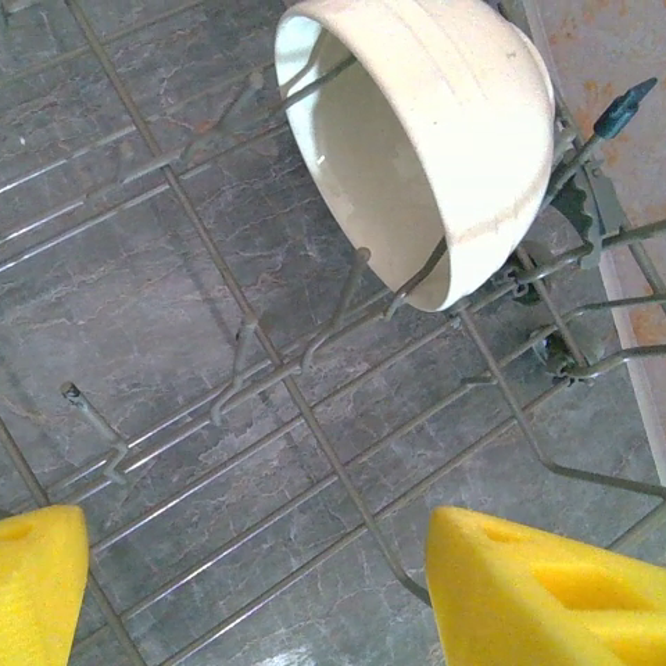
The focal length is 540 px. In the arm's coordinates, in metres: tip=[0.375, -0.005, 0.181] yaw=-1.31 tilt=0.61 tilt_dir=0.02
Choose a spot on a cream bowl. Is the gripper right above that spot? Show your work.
Cream bowl: at (432, 139)
Going straight down, the gripper lands at: (201, 450)
Gap right in the image ≈ 0.049 m
Gap up in the image ≈ 0.088 m
Image right, in the arm's axes = (cos(yaw), sin(yaw)) = (cos(-1.31), sin(-1.31)) = (0.258, -0.966)
Image up, in the arm's axes = (-sin(yaw), cos(yaw)) = (0.966, 0.258)
Move = gap right * image right + gap up * image up = 0.049 * (0.258, -0.966) + 0.088 * (0.966, 0.258) = (0.098, -0.025) m
New position = tip + move = (0.375, -0.005) + (0.098, -0.025) = (0.473, -0.030) m
Length of the move = sqrt(0.098^2 + (-0.025)^2) = 0.101 m
Lined up (within 0.02 m)? 0.101 >= 0.02, so no
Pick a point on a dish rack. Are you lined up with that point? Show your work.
Dish rack: at (303, 410)
Going straight down, the gripper lands at: (201, 450)
Gap right in the image ≈ 0.044 m
Gap up in the image ≈ 0.018 m
Image right, in the arm's axes = (cos(yaw), sin(yaw)) = (cos(-1.31), sin(-1.31)) = (0.258, -0.966)
Image up, in the arm's axes = (-sin(yaw), cos(yaw)) = (0.966, 0.258)
Move = gap right * image right + gap up * image up = 0.044 * (0.258, -0.966) + 0.018 * (0.966, 0.258) = (0.029, -0.038) m
New position = tip + move = (0.375, -0.005) + (0.029, -0.038) = (0.404, -0.043) m
Length of the move = sqrt(0.029^2 + (-0.038)^2) = 0.048 m
Lined up (within 0.02 m)? 0.048 >= 0.02, so no
